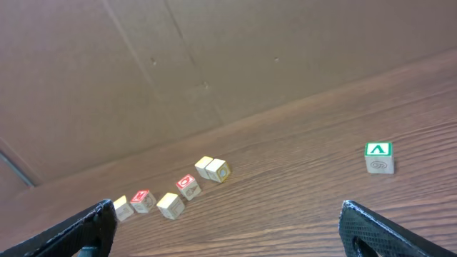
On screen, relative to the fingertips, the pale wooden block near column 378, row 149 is higher.
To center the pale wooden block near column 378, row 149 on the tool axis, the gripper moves 19.7 centimeters to the right and 8.0 centimeters down.
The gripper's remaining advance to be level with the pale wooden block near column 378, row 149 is 19.1 centimeters.
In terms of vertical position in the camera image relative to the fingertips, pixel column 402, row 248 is further down.
